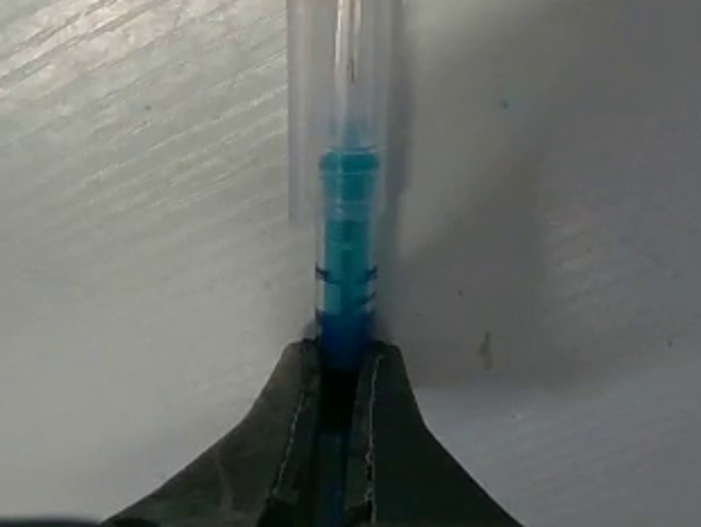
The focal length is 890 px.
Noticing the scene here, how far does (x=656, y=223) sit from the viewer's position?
0.135m

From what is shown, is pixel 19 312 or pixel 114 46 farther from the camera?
pixel 19 312

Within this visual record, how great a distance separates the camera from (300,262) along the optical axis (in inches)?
5.69

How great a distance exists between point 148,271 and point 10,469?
0.052 m

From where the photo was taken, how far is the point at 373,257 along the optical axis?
0.142m

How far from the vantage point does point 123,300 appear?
0.151 m

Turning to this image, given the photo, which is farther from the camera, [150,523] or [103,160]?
[103,160]

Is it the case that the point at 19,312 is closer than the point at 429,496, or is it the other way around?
the point at 429,496

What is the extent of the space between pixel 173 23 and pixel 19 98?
2.8 centimetres

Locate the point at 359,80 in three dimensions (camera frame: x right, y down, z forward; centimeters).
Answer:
(0.1, -2.7, 13.2)

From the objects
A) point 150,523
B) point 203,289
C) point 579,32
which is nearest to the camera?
point 150,523

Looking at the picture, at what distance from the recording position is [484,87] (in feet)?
0.427

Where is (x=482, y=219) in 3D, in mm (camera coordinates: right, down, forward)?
(20, -7, 138)

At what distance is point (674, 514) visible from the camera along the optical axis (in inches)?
6.09

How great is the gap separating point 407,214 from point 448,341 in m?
0.023

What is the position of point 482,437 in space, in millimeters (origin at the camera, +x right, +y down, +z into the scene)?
(23, 30, 153)

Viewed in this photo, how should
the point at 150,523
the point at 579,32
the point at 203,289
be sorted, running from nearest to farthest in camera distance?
the point at 150,523 → the point at 579,32 → the point at 203,289

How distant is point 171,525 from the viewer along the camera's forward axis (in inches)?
3.02

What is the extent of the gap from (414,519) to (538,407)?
0.249ft

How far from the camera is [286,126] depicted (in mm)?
136

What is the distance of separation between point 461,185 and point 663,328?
0.133 ft

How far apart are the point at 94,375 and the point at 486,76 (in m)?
0.085

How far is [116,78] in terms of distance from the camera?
136 mm
